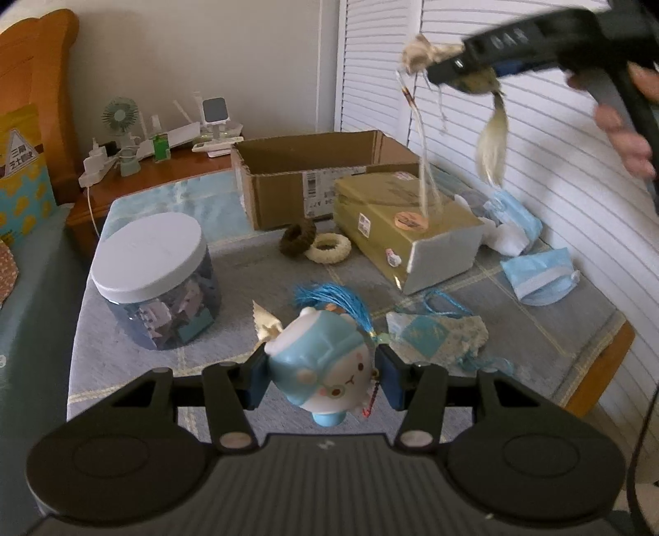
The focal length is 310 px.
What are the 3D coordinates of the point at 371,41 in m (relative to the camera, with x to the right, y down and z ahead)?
(0.125, -0.640, 0.647)

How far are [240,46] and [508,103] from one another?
2.626ft

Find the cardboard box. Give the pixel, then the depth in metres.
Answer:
(313, 182), 0.316 metres

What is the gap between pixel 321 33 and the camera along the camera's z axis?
770 mm

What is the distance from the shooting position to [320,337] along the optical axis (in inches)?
4.79

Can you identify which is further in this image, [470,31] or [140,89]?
[140,89]

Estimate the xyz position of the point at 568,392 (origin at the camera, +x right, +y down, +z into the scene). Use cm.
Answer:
(19.9, 9.4, 17.9)

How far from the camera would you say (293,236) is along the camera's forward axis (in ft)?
1.020

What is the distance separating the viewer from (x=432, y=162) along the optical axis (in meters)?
0.560

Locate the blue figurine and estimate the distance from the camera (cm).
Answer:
[325,363], 11.7 cm

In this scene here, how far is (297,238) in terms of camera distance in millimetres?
287

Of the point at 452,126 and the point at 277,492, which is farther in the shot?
the point at 452,126

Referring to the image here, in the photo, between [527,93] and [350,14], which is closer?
[527,93]

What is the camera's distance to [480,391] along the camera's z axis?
0.254 feet

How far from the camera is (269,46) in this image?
76.2 cm

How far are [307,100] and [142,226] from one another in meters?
0.912

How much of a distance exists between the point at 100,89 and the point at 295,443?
106.4 cm

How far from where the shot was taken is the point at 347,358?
0.396 feet
